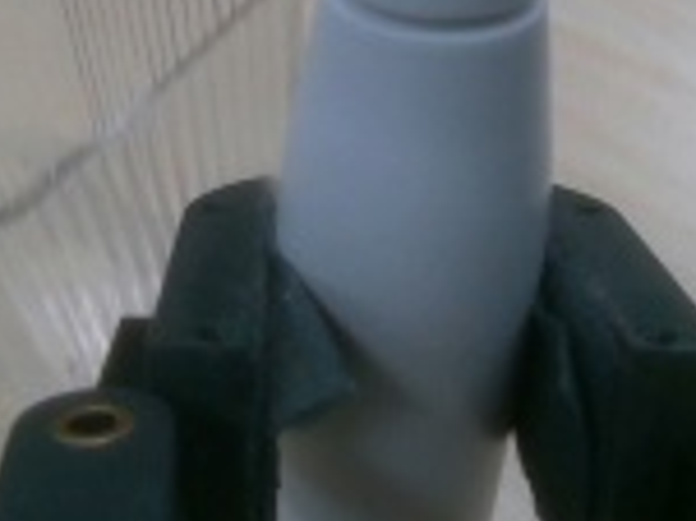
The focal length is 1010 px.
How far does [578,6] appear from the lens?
14.75 inches

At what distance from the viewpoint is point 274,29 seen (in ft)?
0.69

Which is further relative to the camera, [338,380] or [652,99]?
[652,99]

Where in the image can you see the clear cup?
[16,34]

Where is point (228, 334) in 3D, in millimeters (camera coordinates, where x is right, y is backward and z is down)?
(-9, -74, 5)

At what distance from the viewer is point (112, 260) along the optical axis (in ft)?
0.69

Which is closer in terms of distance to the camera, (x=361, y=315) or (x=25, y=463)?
(x=25, y=463)

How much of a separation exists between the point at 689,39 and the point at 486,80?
31.4cm

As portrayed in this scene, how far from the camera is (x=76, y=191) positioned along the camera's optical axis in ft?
0.61

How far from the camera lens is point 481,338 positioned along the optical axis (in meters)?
0.09

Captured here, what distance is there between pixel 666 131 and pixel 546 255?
0.26 metres

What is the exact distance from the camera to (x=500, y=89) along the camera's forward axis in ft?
0.26

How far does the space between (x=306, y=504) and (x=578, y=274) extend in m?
0.04

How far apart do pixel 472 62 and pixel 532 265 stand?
21mm

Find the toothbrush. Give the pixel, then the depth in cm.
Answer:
(426, 103), 7.8 cm

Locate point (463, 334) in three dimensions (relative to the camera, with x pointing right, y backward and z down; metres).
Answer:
(0.010, -0.089, 0.006)

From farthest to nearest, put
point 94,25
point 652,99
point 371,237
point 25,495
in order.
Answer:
1. point 652,99
2. point 94,25
3. point 371,237
4. point 25,495

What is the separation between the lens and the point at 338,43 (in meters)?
0.08

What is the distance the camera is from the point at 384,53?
7.7 cm
